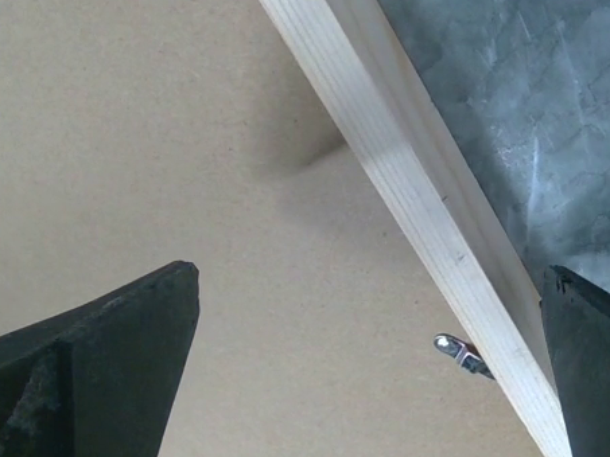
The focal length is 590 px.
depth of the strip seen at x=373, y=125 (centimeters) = 13.7
